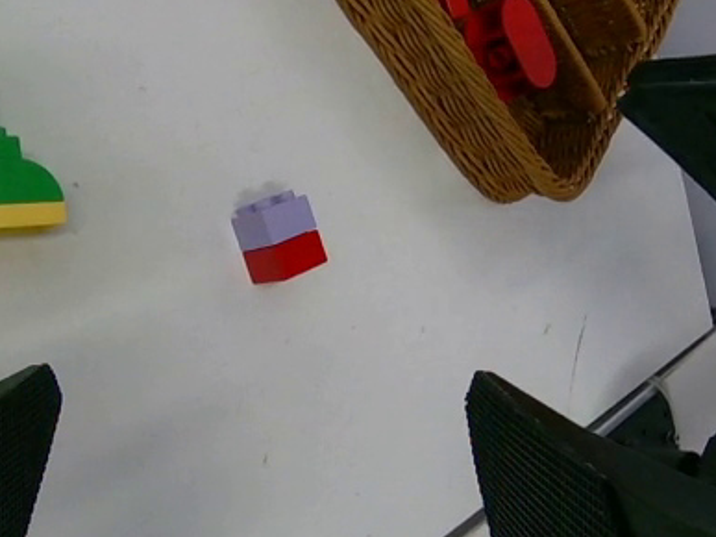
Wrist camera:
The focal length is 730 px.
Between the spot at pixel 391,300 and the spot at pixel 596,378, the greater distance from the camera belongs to the spot at pixel 596,378.
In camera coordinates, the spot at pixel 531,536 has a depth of 111 mm.
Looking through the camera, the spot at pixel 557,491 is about 101 mm away.
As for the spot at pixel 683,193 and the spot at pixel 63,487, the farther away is the spot at pixel 683,193.
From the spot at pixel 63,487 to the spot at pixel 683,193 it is 639 mm.
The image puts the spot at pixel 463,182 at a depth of 523 mm.
